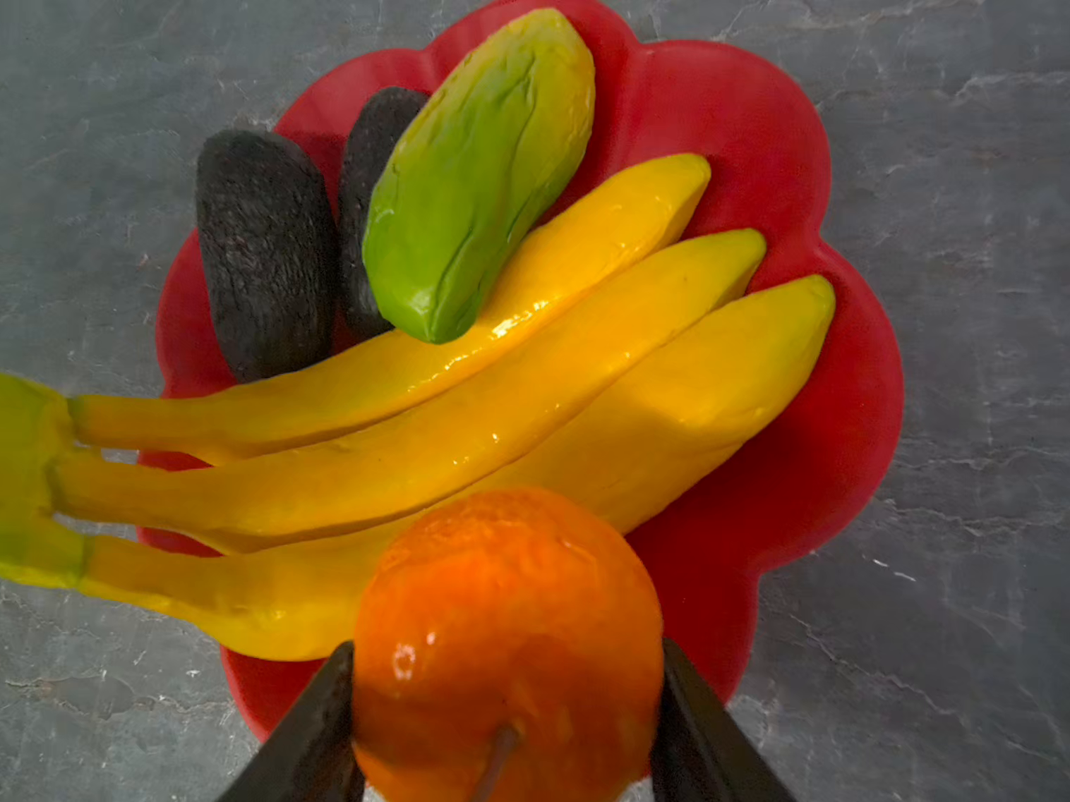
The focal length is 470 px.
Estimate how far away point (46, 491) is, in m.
0.104
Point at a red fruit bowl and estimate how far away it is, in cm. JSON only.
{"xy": [685, 95], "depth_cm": 15.9}
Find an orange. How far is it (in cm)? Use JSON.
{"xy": [507, 630], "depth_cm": 7.5}
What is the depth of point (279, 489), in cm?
15.5
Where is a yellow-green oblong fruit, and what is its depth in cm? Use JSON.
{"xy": [483, 163], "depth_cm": 13.7}
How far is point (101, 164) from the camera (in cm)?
32.4
